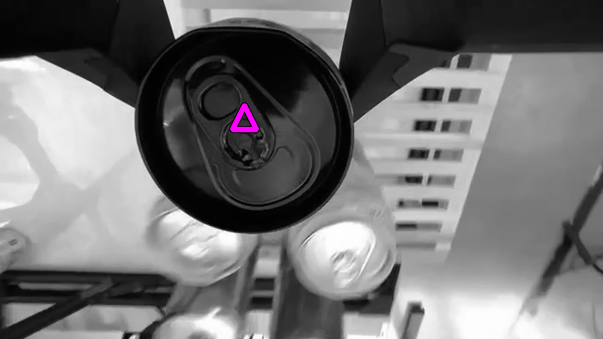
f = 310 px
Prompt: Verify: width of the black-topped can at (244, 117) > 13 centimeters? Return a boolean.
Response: False

